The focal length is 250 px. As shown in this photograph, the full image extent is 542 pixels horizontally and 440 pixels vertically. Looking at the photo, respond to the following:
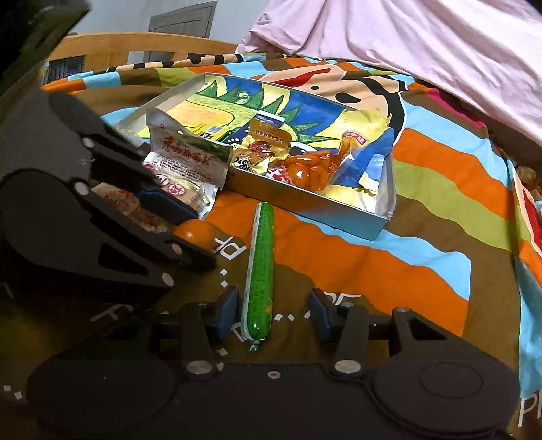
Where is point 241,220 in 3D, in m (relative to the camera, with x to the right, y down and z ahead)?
(-0.030, -0.011, 0.225)

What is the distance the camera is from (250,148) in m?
0.285

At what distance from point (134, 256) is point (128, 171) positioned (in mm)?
69

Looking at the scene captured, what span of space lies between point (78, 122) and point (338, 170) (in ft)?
0.790

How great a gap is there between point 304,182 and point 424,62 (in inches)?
20.61

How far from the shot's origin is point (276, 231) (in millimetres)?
221

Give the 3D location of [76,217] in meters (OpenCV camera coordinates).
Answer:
(-0.075, -0.006, 0.074)

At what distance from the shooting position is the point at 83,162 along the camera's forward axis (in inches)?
3.67

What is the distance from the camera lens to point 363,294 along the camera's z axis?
0.156 m

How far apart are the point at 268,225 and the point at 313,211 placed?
60 mm

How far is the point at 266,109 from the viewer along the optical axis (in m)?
0.386

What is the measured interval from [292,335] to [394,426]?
0.105 meters

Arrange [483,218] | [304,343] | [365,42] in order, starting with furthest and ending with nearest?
1. [365,42]
2. [483,218]
3. [304,343]

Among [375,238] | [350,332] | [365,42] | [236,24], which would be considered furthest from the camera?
[236,24]

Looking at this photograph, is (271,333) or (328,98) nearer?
(271,333)

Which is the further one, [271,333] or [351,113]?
[351,113]

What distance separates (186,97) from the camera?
387 millimetres

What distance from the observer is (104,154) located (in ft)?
0.369

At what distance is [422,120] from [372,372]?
1.547ft

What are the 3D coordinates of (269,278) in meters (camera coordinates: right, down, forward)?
(-0.003, 0.028, 0.154)

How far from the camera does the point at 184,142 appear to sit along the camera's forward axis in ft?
0.726

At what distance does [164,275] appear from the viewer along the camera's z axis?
0.108 metres
